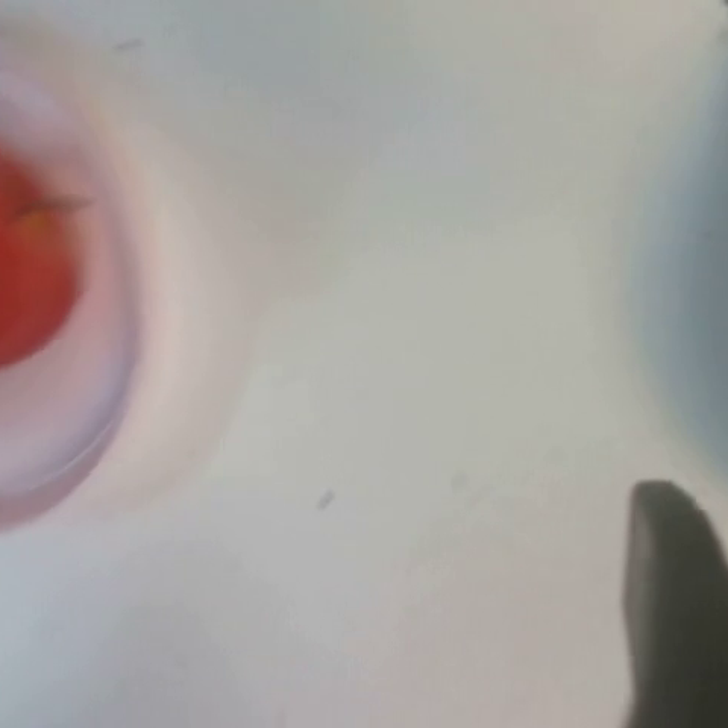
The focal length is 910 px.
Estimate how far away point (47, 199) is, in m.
0.294
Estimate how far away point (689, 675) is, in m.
0.075
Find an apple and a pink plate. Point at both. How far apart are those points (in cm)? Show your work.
Apple: at (2, 258), depth ≈ 29.4 cm
Pink plate: at (47, 440), depth ≈ 31.5 cm
Difference in the image plane ≈ 6.0 cm
Depth difference = 31.5 - 29.4 = 2.1 cm
Distance = √(difference in the image plane² + depth difference²) = √(6.0² + 2.1²) = 6.4 cm
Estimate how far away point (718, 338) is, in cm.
25.0
